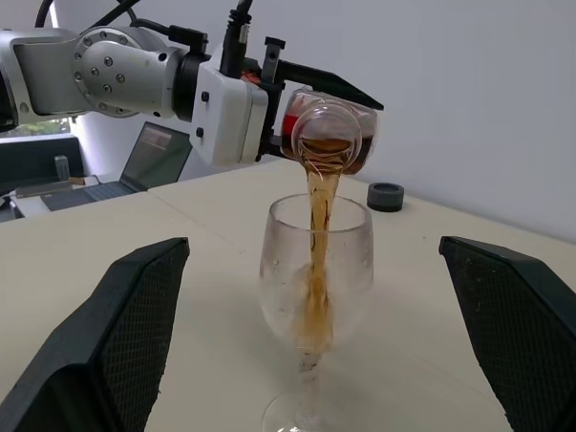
> In this photo, does point [11, 80] lie less than 20 in from the point the shot was taken from? Write 1 for yes and 0 for no.
1
> In this photo, does point [236, 44] lie less than 3.3 in from the point the shot was taken from? Write 1 for yes and 0 for no.
0
> In this photo, does point [536, 405] lie less than 1 in from the point the shot was taken from? Write 1 for yes and 0 for no.
0
> In this photo, does point [460, 247] lie less than 2 in from the point the shot was taken from? Write 1 for yes and 0 for no.
0
> In this photo, does point [94, 324] lie less than 4.1 in from the point the shot was taken from? Write 1 for yes and 0 for no.
1
> In this photo, does point [337, 327] lie less than 20 in from the point the shot was taken from? Write 1 for yes and 0 for no.
1
